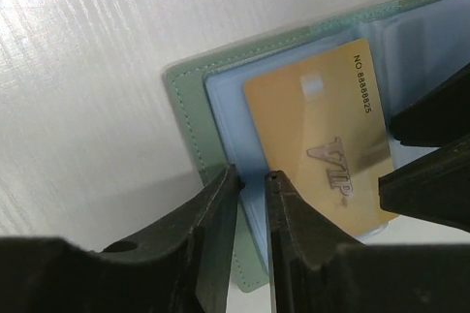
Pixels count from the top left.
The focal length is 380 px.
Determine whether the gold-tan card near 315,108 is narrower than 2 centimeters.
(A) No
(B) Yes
A
